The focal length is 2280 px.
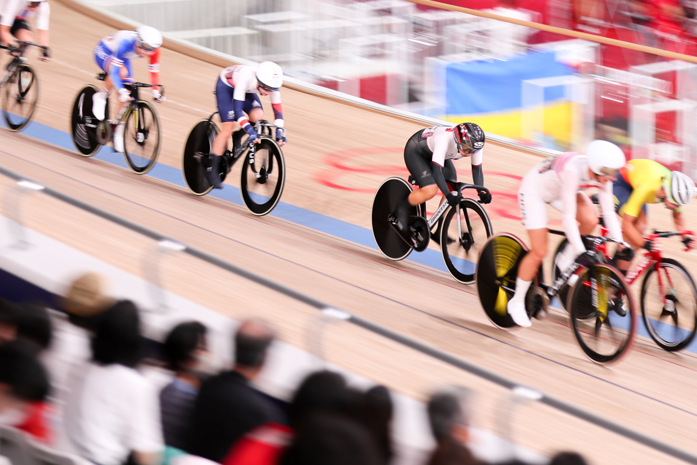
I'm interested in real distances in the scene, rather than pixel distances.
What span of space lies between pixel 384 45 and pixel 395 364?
40.0 feet

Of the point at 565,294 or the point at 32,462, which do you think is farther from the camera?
the point at 565,294

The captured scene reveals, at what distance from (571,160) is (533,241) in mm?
645

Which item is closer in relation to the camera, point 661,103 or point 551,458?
point 551,458

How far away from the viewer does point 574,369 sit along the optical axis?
12.9m

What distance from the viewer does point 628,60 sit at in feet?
63.3

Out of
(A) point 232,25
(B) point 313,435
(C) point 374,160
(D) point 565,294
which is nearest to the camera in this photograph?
(B) point 313,435

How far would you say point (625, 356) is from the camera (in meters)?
13.6

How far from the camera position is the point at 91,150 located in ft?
63.7

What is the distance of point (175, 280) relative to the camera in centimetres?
1187

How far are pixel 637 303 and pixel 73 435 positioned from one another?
7.62 m

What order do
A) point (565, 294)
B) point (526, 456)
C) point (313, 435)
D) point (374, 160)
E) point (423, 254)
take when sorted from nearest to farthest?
point (313, 435) < point (526, 456) < point (565, 294) < point (423, 254) < point (374, 160)

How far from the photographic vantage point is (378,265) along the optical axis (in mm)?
16052

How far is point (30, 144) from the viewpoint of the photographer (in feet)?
63.8

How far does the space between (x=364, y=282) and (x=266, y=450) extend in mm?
10128

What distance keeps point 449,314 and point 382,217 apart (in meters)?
1.82

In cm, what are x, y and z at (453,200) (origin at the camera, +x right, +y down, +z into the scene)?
(68, -21, 1497)

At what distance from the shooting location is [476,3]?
2919 cm

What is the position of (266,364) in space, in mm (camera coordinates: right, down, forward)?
(-318, 515, 8872)

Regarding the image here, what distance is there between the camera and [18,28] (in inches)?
766

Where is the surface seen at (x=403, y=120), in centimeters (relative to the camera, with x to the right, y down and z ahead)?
(54, -110, 2246)

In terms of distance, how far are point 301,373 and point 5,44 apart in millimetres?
11195

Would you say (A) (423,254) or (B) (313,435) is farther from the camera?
(A) (423,254)
